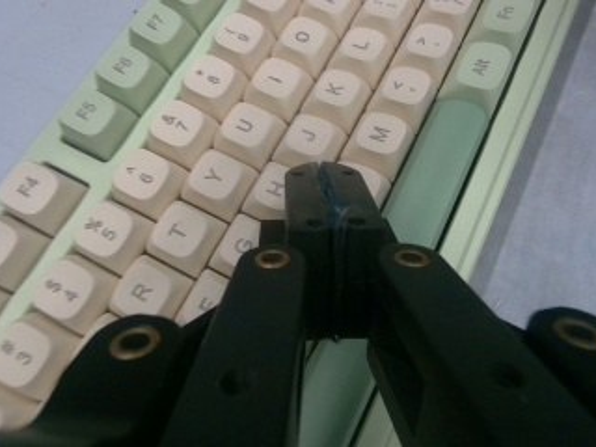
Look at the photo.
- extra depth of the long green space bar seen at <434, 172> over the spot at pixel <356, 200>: 2.5 cm
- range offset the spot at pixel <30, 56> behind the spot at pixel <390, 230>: 10.4 cm
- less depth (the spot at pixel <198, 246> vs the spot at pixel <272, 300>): the spot at pixel <272, 300>
